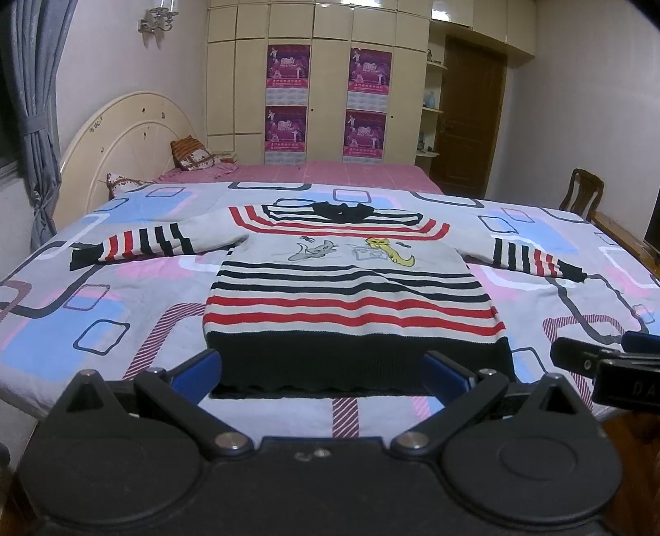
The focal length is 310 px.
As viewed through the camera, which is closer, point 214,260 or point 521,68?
point 214,260

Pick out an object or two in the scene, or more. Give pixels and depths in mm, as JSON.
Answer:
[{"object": "striped sweater", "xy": [350, 296], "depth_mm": 433}, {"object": "patterned bed", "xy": [103, 313], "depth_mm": 349}]

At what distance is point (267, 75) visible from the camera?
93.64 inches

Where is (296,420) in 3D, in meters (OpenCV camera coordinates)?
(-0.031, 0.143, 0.264)

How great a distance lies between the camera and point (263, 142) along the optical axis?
271.6 centimetres

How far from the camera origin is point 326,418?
269 millimetres

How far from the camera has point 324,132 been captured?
2705 millimetres

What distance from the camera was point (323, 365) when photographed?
322 mm

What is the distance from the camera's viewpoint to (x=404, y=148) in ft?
9.210

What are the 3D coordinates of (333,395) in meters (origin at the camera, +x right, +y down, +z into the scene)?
(0.004, 0.128, 0.292)

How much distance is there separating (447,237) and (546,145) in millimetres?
2863

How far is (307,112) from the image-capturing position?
2.595 meters

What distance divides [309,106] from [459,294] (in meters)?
2.642

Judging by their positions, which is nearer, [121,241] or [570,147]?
[121,241]

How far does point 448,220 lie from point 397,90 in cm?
235.7

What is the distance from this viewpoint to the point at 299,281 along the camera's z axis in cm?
45.9

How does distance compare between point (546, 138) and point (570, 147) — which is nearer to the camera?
point (570, 147)

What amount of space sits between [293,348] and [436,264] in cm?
32.1
